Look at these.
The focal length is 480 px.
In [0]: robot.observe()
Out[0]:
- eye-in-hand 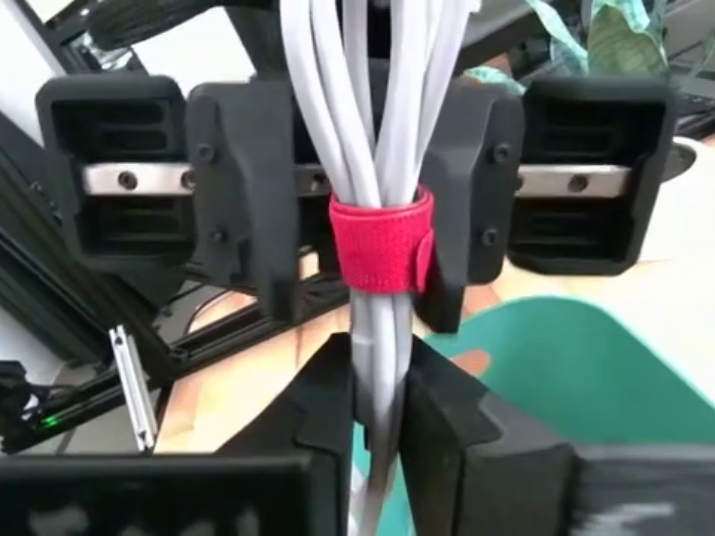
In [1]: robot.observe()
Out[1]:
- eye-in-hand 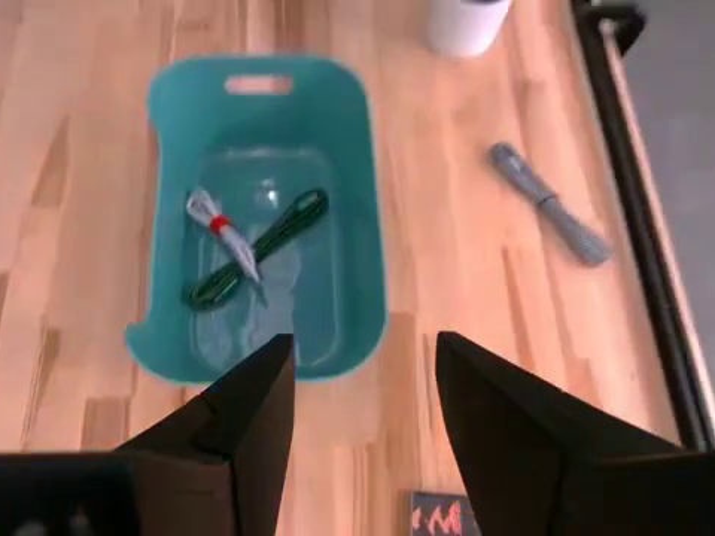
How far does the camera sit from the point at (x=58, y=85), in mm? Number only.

516

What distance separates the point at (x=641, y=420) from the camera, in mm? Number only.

471

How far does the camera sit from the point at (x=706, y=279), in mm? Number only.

1484

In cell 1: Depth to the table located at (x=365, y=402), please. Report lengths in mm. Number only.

445

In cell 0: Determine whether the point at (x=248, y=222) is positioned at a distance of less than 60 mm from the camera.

No.

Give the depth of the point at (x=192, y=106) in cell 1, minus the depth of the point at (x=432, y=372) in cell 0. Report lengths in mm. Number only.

345

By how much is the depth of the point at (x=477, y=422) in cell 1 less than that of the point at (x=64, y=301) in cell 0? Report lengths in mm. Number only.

2502

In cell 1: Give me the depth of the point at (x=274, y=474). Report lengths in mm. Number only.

80

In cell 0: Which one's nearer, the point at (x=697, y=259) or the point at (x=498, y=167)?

point at (x=498, y=167)

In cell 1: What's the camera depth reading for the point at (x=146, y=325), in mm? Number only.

373

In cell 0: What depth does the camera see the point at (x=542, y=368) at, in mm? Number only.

308

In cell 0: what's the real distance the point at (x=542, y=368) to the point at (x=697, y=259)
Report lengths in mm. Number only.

222

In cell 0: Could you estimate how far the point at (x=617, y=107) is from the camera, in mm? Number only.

112

